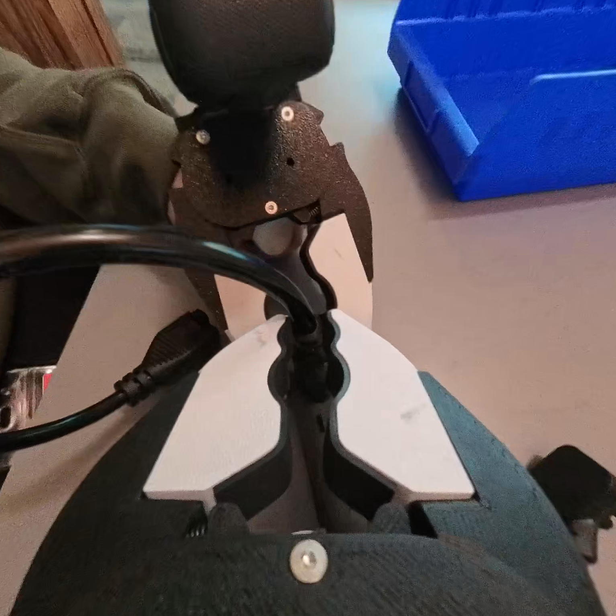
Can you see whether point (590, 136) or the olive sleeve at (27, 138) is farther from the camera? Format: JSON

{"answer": "point (590, 136)"}

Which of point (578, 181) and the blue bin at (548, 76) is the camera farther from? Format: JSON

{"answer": "point (578, 181)"}

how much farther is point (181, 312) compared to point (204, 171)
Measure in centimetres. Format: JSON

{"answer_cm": 8.2}

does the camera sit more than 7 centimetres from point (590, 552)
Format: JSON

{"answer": true}

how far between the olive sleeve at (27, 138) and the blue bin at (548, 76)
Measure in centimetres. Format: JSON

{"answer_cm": 32.0}

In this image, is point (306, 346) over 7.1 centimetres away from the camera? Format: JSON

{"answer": true}

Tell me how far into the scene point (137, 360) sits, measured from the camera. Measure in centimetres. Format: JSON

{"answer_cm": 21.9}

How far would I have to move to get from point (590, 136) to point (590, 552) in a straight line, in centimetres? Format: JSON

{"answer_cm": 27.3}

